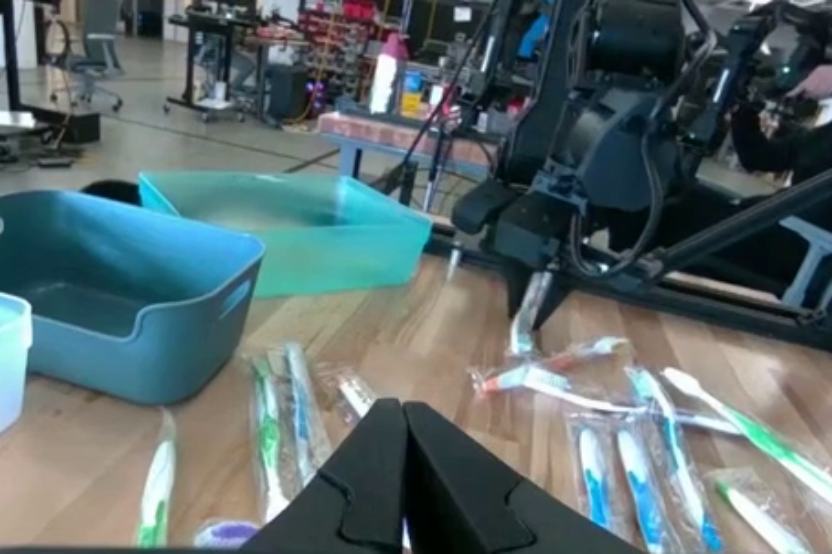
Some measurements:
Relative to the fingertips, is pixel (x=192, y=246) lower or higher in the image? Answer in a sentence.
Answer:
In the image, pixel (x=192, y=246) appears higher than the fingertips.
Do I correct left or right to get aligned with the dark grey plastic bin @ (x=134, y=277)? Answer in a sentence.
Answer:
For alignment with the dark grey plastic bin @ (x=134, y=277), the direction of travel is left.
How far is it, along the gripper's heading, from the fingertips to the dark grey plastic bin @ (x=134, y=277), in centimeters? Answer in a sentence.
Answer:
In the gripper's forward direction, the gap from the tips to the dark grey plastic bin @ (x=134, y=277) measures 36.9 centimeters.
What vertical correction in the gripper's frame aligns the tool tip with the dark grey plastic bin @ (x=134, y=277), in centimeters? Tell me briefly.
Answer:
You'd move 6.5 centimeters down.
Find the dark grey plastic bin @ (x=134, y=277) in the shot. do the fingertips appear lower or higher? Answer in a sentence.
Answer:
The fingertips are lower in the shot.
